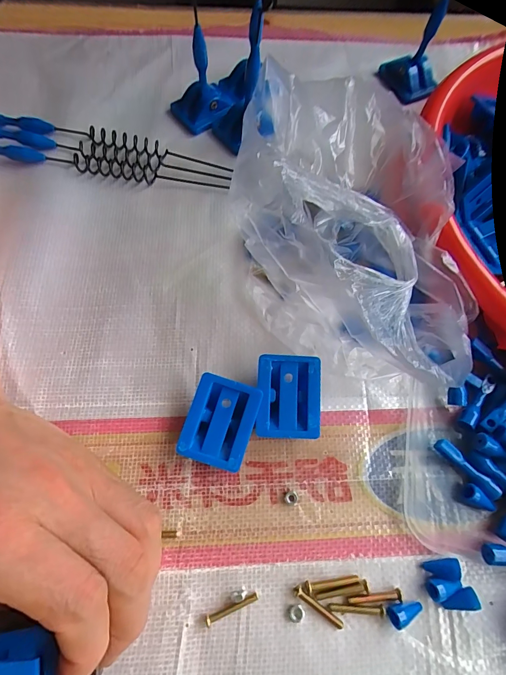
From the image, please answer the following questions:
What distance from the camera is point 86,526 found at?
0.140 metres

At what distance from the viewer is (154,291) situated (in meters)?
0.231

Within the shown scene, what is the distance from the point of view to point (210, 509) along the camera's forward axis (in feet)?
0.622

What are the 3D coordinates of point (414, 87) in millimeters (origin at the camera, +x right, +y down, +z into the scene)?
(137, -211, 307)

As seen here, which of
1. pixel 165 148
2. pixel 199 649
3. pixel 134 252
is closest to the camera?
pixel 199 649

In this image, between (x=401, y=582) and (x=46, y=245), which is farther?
(x=46, y=245)

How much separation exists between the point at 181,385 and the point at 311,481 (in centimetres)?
9.0

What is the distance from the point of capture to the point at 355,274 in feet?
0.517

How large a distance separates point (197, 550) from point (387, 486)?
0.348 feet

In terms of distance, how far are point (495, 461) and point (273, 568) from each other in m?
0.133

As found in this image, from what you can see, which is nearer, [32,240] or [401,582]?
[401,582]

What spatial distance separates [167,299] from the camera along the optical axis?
0.230 meters

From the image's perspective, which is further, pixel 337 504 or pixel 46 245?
pixel 46 245

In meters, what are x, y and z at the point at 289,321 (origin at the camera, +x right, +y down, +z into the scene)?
(0.022, -0.010, 0.222)

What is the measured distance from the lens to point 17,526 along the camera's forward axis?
12.4cm

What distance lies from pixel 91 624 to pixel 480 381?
0.722ft

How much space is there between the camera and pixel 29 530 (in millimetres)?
126

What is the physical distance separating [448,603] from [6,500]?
20.1cm

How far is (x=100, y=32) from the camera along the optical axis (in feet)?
1.085

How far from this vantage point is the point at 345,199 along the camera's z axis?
190mm

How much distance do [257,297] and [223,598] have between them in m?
0.161

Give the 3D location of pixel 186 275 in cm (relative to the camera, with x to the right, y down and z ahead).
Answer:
(-4.3, -4.1, 23.8)

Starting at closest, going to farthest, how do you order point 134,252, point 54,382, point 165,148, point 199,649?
point 199,649 < point 54,382 < point 134,252 < point 165,148
